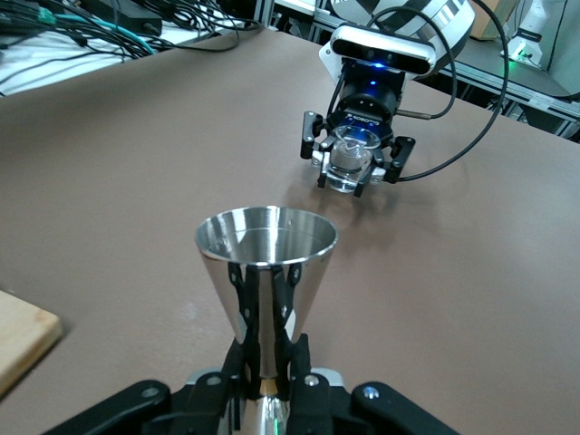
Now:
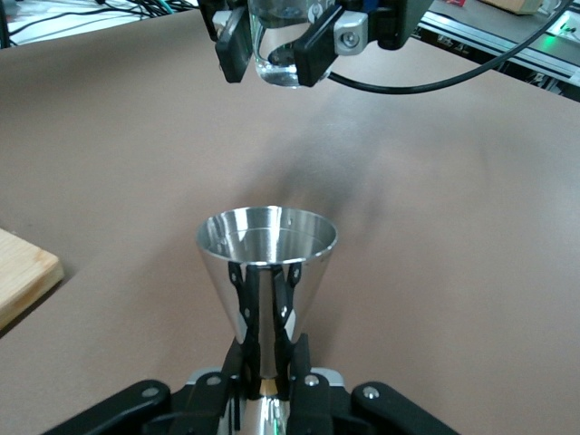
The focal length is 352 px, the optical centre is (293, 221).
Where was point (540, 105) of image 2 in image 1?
[502, 132]
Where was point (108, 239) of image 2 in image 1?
[102, 292]
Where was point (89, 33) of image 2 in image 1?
[74, 79]
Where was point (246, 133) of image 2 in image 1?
[229, 176]
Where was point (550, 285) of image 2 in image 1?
[512, 312]
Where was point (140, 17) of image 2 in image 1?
[122, 58]
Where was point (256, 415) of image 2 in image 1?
moved
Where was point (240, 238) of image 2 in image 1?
moved
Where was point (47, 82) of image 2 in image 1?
[35, 132]
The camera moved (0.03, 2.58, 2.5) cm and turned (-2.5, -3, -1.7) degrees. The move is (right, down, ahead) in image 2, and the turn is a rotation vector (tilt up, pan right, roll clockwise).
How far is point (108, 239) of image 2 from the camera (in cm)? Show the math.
Same point in image 1: (102, 292)
Lens distortion: small
Corrected for the turn = (102, 292) rotated by (2.5, 3, 1.7) degrees = (125, 269)
Shift in y = 269 - 239 = 30 px
Pixels from centre = 269 - 221 = 48 px
Depth = (focal length · move down - pixels from centre · move ahead) / shift = (352 · 2.58 - 48 · 2.5) / 30 = (908.16 - 120) / 30 = 788.16 / 30 = 26.3 cm
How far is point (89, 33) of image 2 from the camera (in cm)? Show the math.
Same point in image 1: (74, 79)
Lens distortion: small
Corrected for the turn = (74, 79) rotated by (2.5, 3, 1.7) degrees = (99, 59)
Shift in y = 59 - 33 = 26 px
Pixels from centre = 59 - 221 = -162 px
Depth = (focal length · move down - pixels from centre · move ahead) / shift = (352 · 2.58 - (-162) · 2.5) / 26 = (908.16 - (-405)) / 26 = 1313.16 / 26 = 50.5 cm
